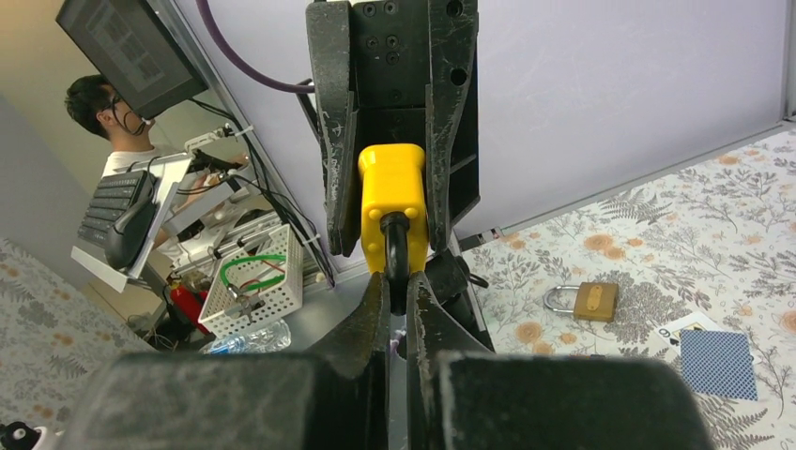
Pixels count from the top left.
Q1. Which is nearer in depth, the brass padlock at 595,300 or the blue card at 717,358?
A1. The blue card

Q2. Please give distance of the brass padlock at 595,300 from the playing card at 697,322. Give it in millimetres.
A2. ~118 millimetres

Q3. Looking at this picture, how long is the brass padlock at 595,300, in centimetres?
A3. ~10.4 centimetres

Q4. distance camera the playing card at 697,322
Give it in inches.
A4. ~19.5 inches

